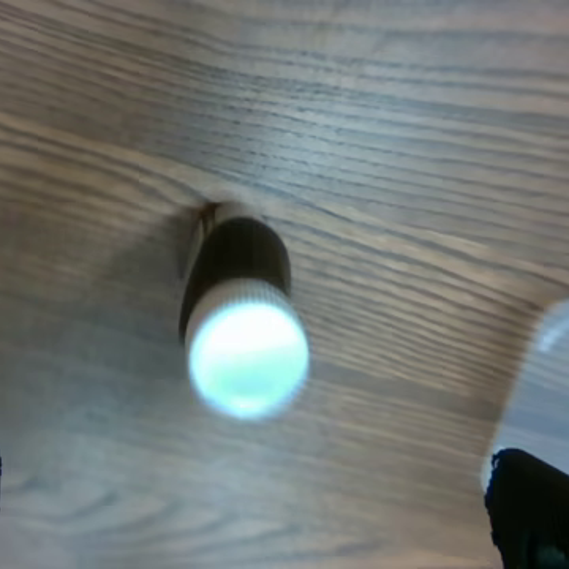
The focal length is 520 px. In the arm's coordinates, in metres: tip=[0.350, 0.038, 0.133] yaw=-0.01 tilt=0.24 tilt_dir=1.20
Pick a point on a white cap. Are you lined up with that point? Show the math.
White cap: at (245, 339)
Spot straight below the gripper: (228, 398)
Error right in the image ≈ 0.004 m
Error up in the image ≈ 0.015 m
Image right, in the arm's axes = (cos(yaw), sin(yaw)) = (cos(-0.01), sin(-0.01)) = (1.000, -0.010)
Image up, in the arm's axes = (-sin(yaw), cos(yaw)) = (0.010, 1.000)
Move = error right * image right + error up * image up = 0.004 * (1.000, -0.010) + 0.015 * (0.010, 1.000) = (0.004, 0.015) m
Target = tip + move = (0.350, 0.038) + (0.004, 0.015) = (0.354, 0.053) m
Distance to move = sqrt(0.004^2 + 0.015^2) = 0.016 m
Lined up (within 0.02 m)? 0.016 < 0.02, so yes
